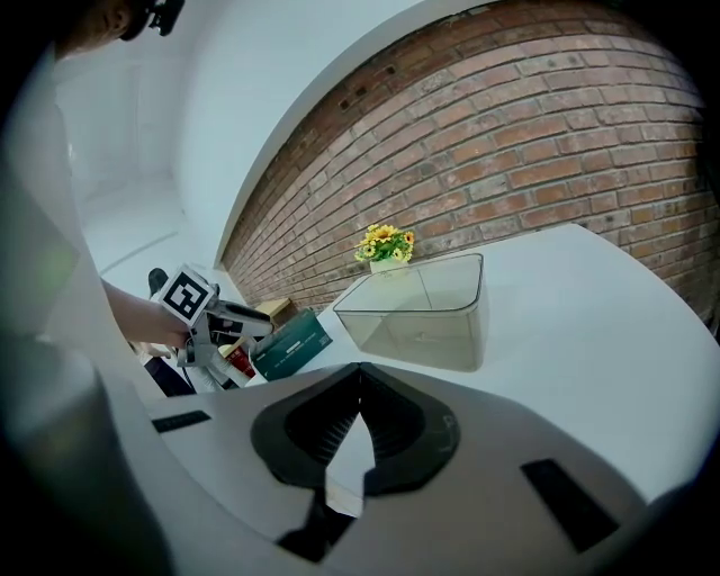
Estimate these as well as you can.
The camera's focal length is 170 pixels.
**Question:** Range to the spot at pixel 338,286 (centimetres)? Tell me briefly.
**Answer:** The camera is 88.8 centimeters from the spot at pixel 338,286.

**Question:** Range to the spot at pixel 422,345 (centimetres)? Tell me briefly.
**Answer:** The camera is 18.7 centimeters from the spot at pixel 422,345.

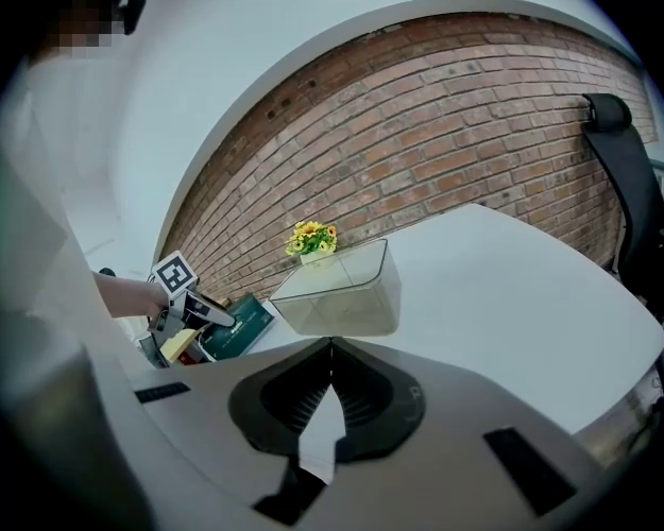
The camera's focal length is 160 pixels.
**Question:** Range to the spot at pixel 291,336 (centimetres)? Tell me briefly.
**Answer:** The camera is 32.0 centimeters from the spot at pixel 291,336.

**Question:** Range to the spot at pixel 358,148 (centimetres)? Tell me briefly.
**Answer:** The camera is 46.2 centimeters from the spot at pixel 358,148.

